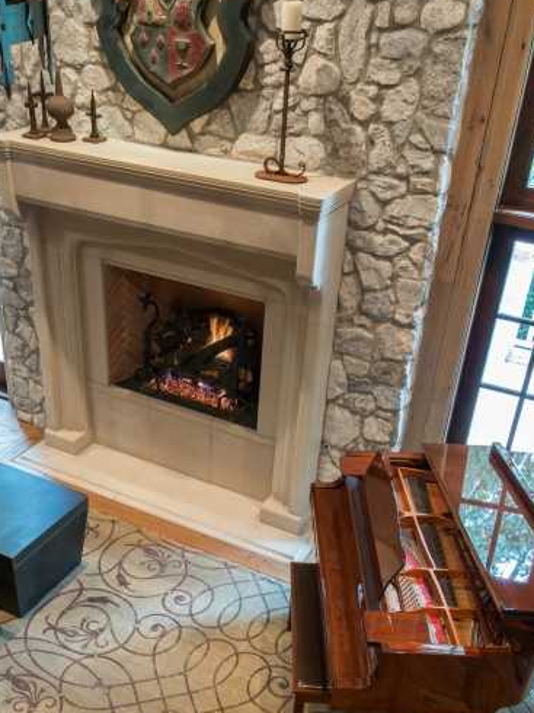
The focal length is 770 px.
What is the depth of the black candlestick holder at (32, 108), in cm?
383.2
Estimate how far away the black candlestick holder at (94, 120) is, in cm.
382.1
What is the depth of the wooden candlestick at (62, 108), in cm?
375.4
